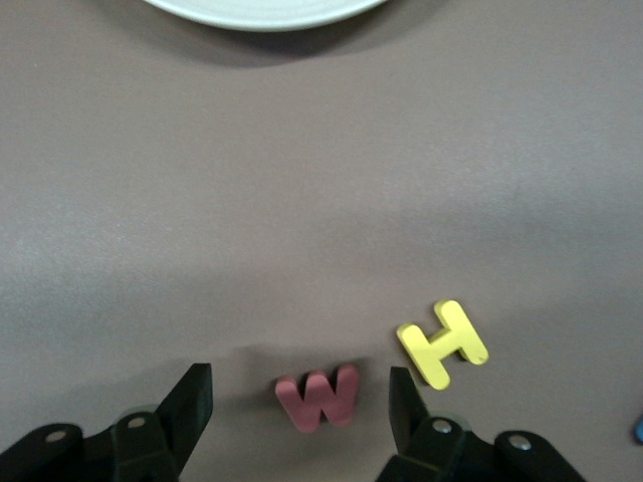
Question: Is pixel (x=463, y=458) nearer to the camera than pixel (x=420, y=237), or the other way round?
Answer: Of pixel (x=420, y=237) and pixel (x=463, y=458), the lower depth value goes to pixel (x=463, y=458).

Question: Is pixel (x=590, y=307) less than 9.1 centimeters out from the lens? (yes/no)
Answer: No.

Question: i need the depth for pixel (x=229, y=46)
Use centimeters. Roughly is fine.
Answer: Measured from the camera, pixel (x=229, y=46) is 17 centimeters away.

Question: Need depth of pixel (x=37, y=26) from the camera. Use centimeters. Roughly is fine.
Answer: The estimated depth of pixel (x=37, y=26) from the camera is 17 centimeters.

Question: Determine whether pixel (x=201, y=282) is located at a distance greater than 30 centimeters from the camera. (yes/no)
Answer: No.

